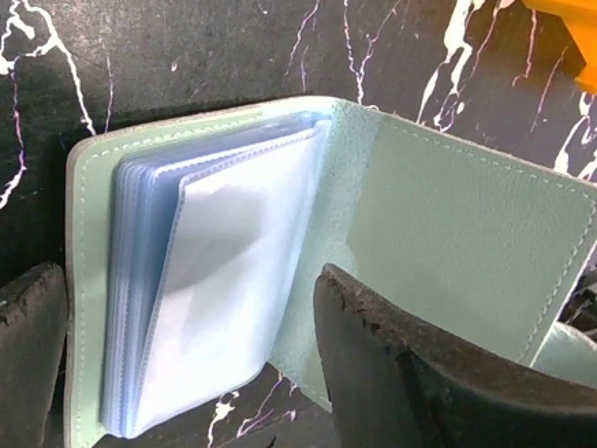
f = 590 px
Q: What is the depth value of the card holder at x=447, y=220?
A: roughly 15.7 cm
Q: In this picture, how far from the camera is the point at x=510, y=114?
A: roughly 26.9 cm
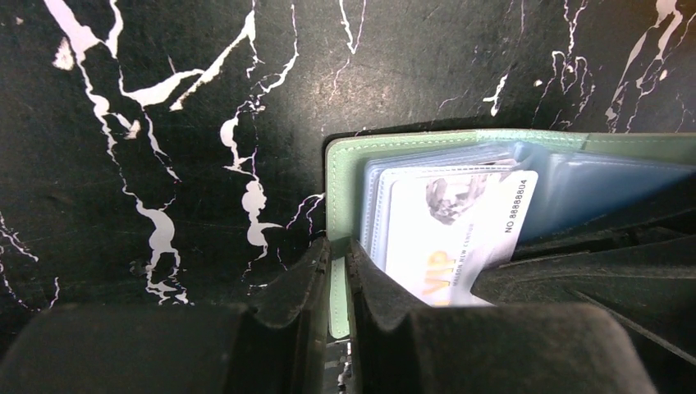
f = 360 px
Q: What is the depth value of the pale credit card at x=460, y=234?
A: roughly 14.2 cm
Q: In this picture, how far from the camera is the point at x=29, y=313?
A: roughly 12.4 cm
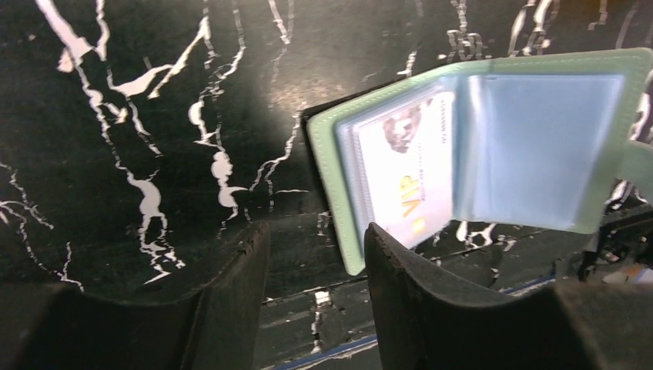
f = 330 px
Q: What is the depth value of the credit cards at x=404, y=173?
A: roughly 18.0 cm
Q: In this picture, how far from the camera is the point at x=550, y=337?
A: roughly 3.4 cm
